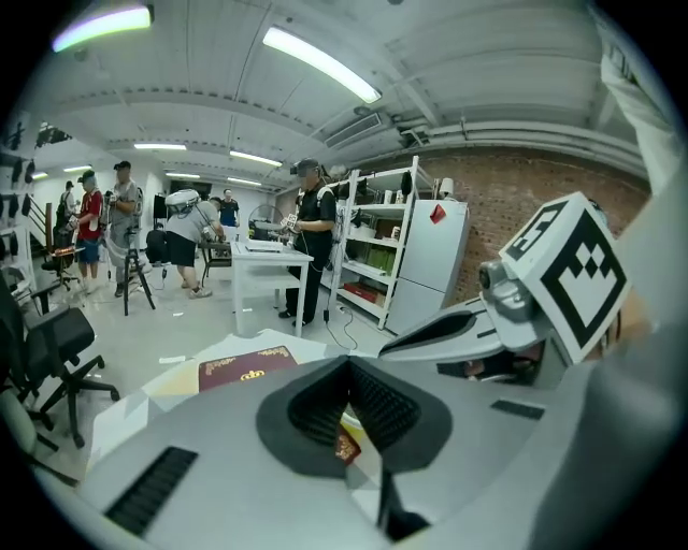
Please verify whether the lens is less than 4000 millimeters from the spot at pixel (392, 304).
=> Yes
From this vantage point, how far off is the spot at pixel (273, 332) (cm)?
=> 40 centimeters
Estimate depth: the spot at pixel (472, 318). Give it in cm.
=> 11 centimeters
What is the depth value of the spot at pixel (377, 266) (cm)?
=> 216 centimeters
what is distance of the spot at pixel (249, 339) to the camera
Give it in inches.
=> 14 inches
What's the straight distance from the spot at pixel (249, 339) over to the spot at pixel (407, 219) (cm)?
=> 167 centimeters
